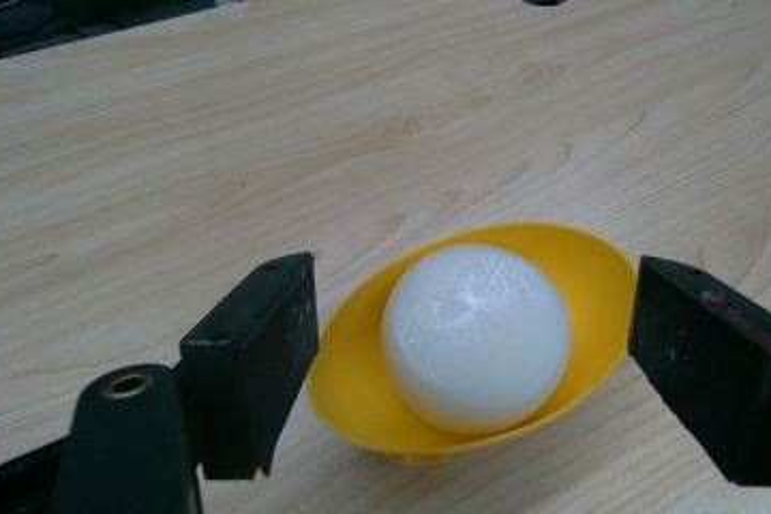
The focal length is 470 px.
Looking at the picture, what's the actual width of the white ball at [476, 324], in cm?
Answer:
The white ball at [476, 324] has a width of 6.3 cm.
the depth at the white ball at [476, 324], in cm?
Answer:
The z-distance from the camera to the white ball at [476, 324] is 15.2 cm.
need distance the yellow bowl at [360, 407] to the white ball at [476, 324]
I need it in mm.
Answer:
The Euclidean distance from the yellow bowl at [360, 407] to the white ball at [476, 324] measures 52 mm.
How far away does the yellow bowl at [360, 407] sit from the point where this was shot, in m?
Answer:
The yellow bowl at [360, 407] has a depth from the camera of 0.164 m.
